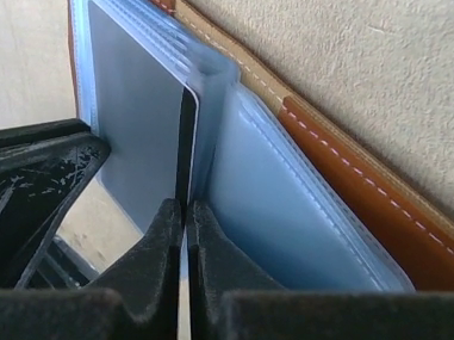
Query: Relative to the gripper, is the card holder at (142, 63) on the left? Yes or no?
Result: yes
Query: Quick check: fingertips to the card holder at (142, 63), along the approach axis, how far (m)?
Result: 0.021 metres
